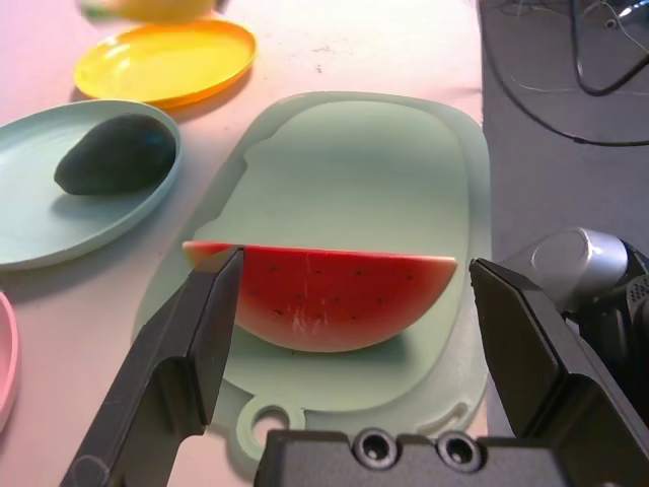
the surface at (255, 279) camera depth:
19.2 cm
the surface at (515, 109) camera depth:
149.8 cm
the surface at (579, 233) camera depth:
43.8 cm
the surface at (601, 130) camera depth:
135.4 cm
